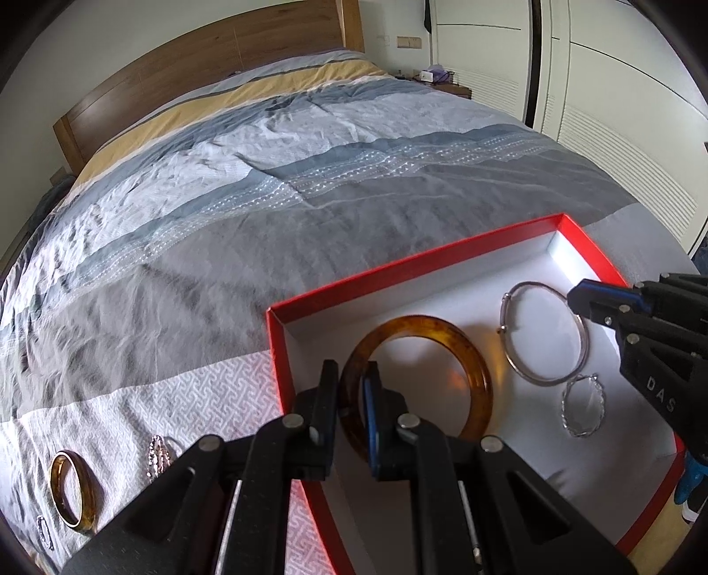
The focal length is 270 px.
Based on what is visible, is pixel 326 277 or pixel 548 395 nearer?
pixel 548 395

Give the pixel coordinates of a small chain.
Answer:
(45, 531)

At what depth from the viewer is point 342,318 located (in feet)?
0.446

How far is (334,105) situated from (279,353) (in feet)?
2.041

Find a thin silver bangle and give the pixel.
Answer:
(521, 373)

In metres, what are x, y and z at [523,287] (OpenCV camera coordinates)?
(0.112, -0.007, 0.151)

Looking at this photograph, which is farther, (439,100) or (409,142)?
(439,100)

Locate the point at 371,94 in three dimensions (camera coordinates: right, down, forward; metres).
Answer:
(0.057, -0.549, 0.581)

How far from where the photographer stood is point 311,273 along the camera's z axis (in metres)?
0.178

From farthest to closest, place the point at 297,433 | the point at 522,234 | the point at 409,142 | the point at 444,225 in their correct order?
1. the point at 409,142
2. the point at 444,225
3. the point at 522,234
4. the point at 297,433

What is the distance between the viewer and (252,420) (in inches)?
4.84

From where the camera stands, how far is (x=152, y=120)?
711mm

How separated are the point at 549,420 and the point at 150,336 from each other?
10.47 inches

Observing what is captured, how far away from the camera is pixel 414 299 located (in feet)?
0.483

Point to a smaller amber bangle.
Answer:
(72, 494)

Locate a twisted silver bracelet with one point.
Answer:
[583, 405]

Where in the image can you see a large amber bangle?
[442, 329]

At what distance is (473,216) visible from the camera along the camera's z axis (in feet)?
0.630

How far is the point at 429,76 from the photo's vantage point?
3.610ft

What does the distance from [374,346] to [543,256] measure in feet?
0.477

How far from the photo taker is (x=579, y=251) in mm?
138

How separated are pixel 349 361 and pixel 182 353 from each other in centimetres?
11.4
